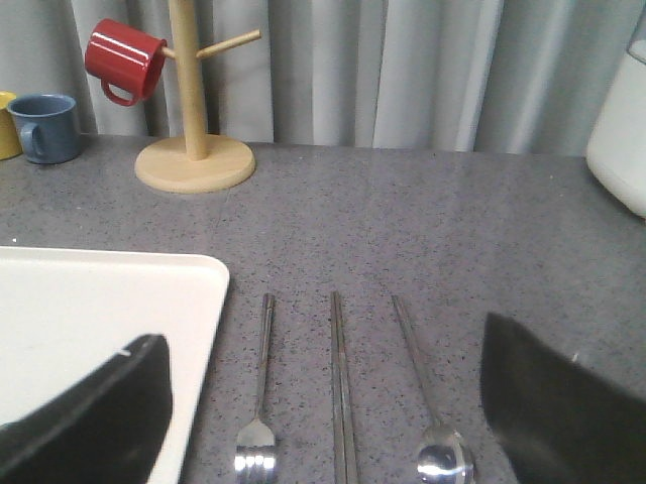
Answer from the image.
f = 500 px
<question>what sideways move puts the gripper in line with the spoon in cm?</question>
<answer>7.6 centimeters to the right</answer>
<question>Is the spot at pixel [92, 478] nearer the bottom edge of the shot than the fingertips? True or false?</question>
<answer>true</answer>
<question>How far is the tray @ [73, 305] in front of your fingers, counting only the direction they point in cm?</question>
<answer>27.3 centimeters</answer>
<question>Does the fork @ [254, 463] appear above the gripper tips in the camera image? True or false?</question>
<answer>false</answer>
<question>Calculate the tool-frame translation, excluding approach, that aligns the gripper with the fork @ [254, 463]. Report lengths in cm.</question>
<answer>4.5 centimeters to the left, then 17.4 centimeters down</answer>
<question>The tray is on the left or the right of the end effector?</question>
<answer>left</answer>
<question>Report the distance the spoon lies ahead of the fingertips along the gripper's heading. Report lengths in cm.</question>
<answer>15.2 centimeters</answer>
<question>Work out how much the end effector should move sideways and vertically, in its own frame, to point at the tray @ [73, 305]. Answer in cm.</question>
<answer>21.2 centimeters to the left, then 13.5 centimeters down</answer>
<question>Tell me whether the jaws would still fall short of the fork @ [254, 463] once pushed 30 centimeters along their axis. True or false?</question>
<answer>false</answer>
